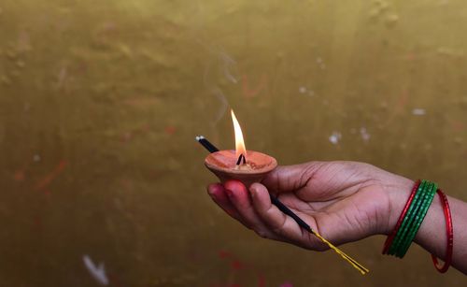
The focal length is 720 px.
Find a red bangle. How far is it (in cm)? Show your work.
Location: (448, 234)
Opposite edges: (442, 191), (444, 272)
Size in the image = √((444 - 442)² + (272 - 191)²) = 81 px
Real size ≈ 6.3 cm
Distance = focal length · real size / size in the image = 720 · 6.3 / 81 = 56.0 cm
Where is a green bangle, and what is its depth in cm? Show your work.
Location: (407, 219)
Opposite edges: (391, 254), (425, 180)
Size in the image = √((425 - 391)² + (254 - 180)²) = 81 px
Real size ≈ 6.3 cm
Distance = focal length · real size / size in the image = 720 · 6.3 / 81 = 56.0 cm
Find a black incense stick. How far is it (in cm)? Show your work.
Location: (288, 210)
Opposite edges: (198, 136), (366, 272)
Size in the image = √((366 - 198)² + (272 - 136)²) = 216 px
Real size ≈ 16.0 cm
Distance = focal length · real size / size in the image = 720 · 16.0 / 216 = 53.3 cm
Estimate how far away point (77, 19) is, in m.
0.748
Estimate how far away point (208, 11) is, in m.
0.749
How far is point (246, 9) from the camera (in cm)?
74.8
